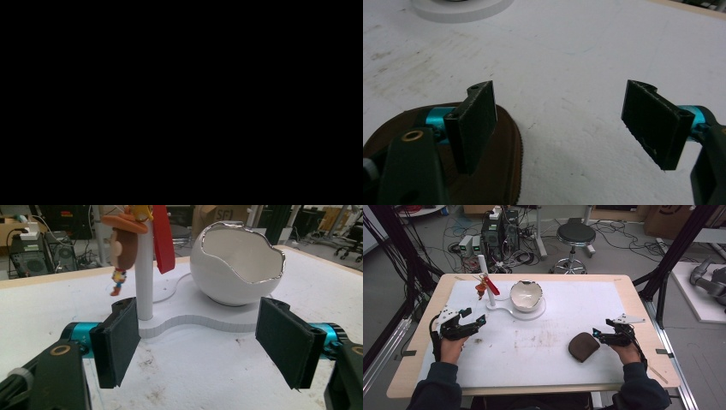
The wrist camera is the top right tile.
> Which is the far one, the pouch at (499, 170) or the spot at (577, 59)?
the spot at (577, 59)
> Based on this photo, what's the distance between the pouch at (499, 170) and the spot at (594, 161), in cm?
7.3 cm
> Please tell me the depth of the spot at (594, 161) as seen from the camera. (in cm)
14.7 cm
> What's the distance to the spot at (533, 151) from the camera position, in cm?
15.2 cm
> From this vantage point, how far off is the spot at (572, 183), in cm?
13.7 cm
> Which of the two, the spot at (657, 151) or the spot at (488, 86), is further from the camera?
the spot at (488, 86)
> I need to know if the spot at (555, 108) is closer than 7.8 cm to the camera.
nope
